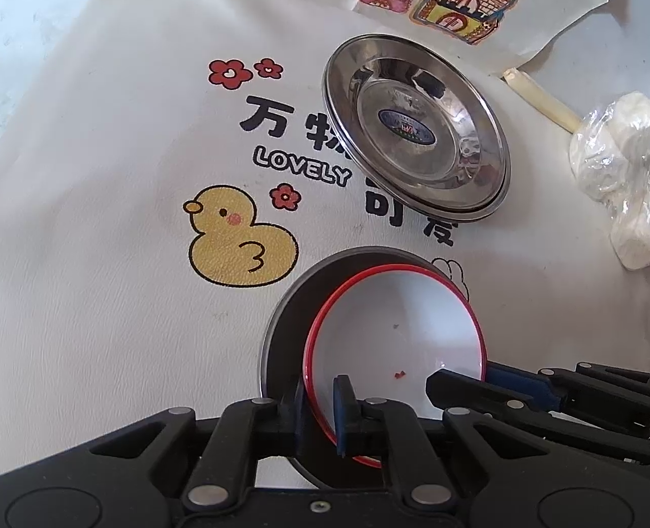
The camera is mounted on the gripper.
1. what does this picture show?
A robot gripper's view of a red-rimmed white bowl in a dark dish, with shiny metal plates nearby on a duck-print table cover.
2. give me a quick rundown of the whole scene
A black gripper is at a white bowl with a red rim, which sits in a dark round dish. Shiny metal plates lie nearby on a white cover printed with a yellow duck, red flowers and lettering. Something white in clear plastic is at the right edge, near a pale stick-like piece.
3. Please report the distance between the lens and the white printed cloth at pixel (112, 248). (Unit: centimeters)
18.9 cm
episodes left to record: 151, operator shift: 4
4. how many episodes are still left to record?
There are 151 episodes left to record.
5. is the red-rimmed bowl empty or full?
It's basically empty, with just a couple of small reddish specks inside.
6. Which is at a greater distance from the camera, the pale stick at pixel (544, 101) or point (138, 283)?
the pale stick at pixel (544, 101)
